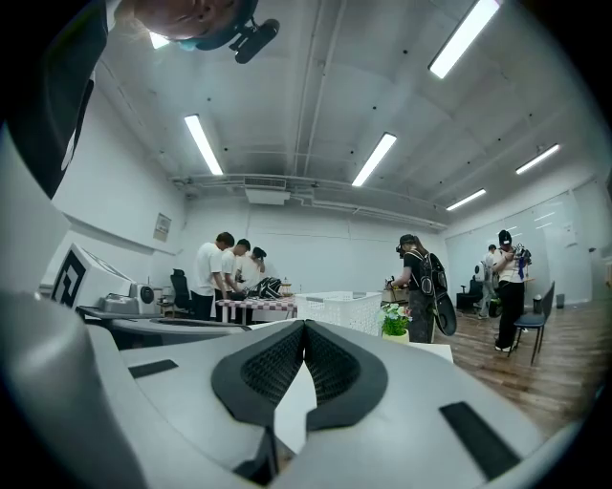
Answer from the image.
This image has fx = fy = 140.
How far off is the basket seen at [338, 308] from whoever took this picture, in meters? 0.40
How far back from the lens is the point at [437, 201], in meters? 3.83
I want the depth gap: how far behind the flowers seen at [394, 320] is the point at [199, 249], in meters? 1.26
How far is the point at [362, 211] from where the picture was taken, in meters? 3.41
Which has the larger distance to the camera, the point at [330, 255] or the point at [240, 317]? point at [330, 255]
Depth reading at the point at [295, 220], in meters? 3.49
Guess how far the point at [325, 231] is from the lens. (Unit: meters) 3.55
